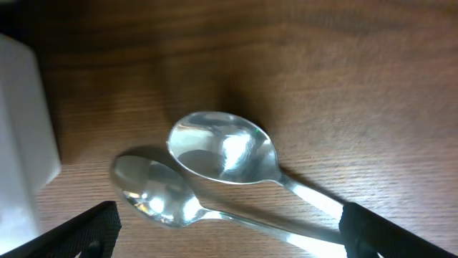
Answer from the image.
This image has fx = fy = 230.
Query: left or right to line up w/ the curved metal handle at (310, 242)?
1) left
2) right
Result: 2
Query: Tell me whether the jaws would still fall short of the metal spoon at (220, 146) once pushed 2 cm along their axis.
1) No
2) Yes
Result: 2
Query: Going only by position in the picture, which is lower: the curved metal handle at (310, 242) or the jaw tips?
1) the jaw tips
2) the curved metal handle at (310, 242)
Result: 2
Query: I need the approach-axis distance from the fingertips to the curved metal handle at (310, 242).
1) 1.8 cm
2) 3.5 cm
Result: 2
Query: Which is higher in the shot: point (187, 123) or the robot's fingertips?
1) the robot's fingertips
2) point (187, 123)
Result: 2
